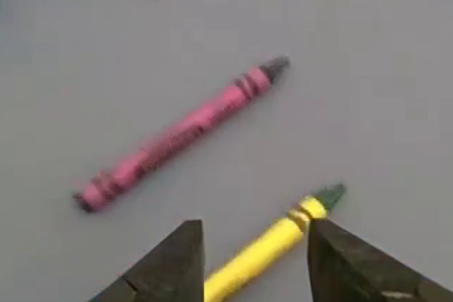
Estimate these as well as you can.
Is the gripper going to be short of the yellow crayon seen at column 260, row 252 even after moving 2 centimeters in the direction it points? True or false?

true

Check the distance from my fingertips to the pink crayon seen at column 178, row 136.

6.1 centimeters

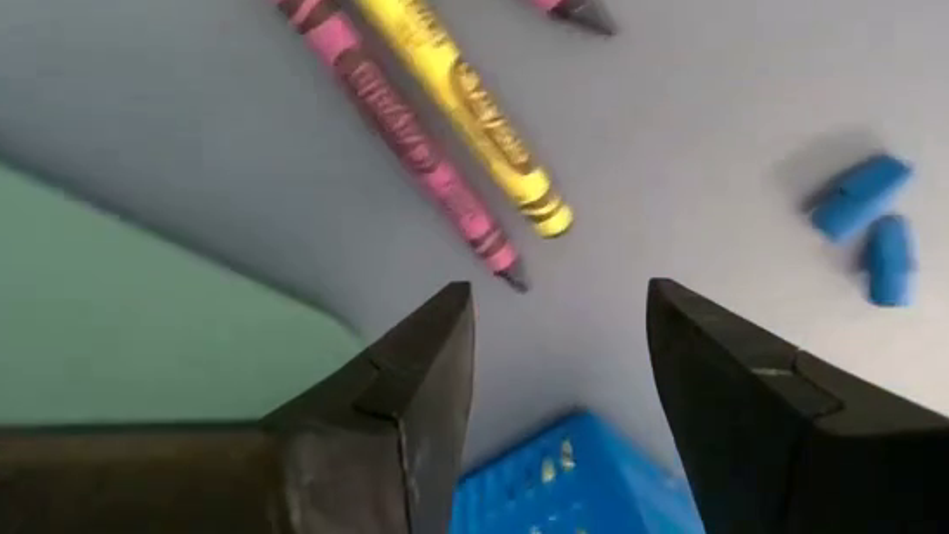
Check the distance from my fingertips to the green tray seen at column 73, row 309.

11.1 centimeters

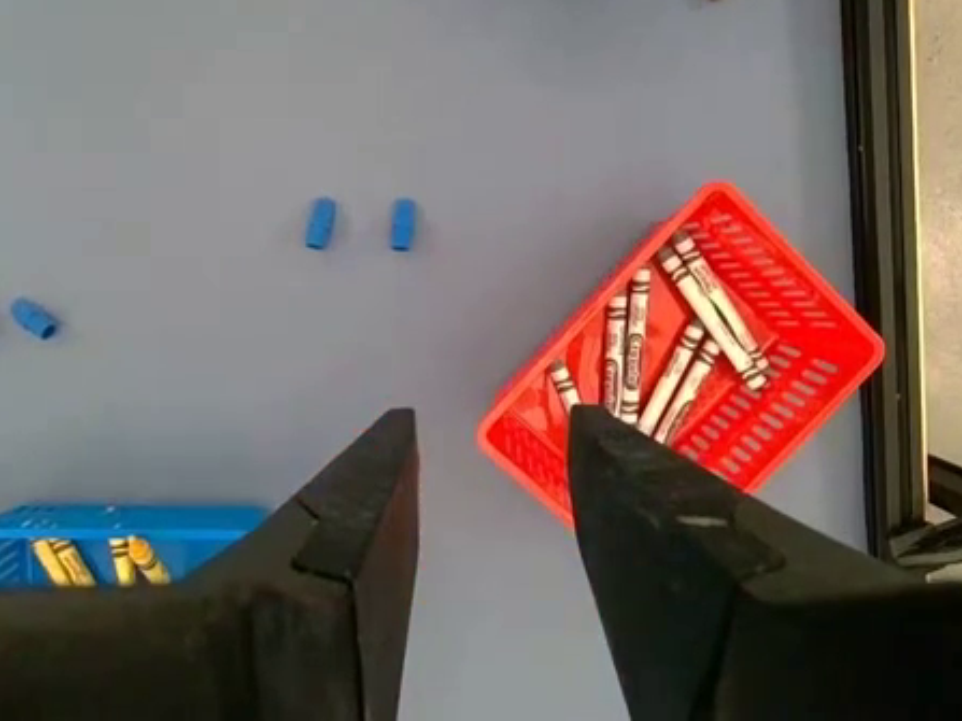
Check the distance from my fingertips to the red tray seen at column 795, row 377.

27.9 centimeters

